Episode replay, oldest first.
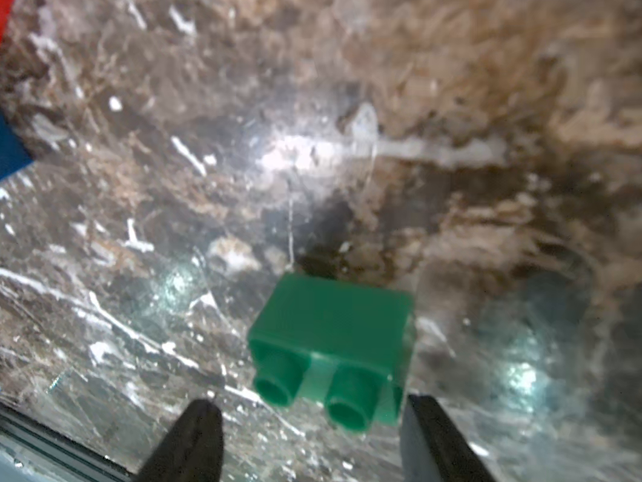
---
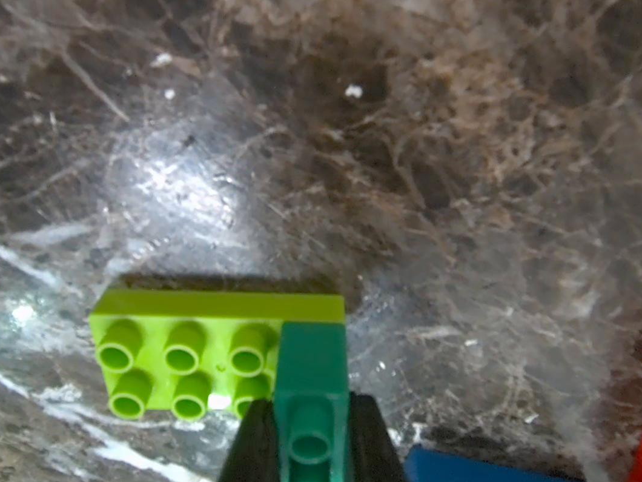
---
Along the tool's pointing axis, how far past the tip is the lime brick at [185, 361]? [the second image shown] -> Estimated 0.011 metres.
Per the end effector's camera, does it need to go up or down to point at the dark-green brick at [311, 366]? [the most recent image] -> I'd say up.
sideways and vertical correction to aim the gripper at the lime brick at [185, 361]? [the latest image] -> Go 0.032 metres left and 0.006 metres up.
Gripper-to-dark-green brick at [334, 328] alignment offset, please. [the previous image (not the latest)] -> Roughly 0.004 metres right and 0.026 metres up.
